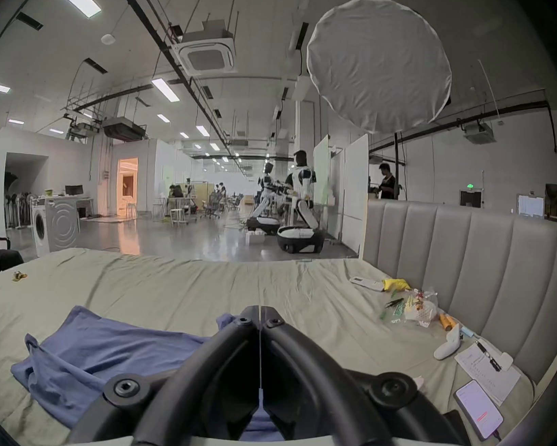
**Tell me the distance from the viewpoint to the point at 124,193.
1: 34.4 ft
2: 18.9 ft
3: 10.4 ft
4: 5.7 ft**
2

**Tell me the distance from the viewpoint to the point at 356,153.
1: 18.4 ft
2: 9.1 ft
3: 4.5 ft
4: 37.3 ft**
2

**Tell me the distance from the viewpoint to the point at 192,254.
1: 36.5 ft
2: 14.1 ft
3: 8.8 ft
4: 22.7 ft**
3

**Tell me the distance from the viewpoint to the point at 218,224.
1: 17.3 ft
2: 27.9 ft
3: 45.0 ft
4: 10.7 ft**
1

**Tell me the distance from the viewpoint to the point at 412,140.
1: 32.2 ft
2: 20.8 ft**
2

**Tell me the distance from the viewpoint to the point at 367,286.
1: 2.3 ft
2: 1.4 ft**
1

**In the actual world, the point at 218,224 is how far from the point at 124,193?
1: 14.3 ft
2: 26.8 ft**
1

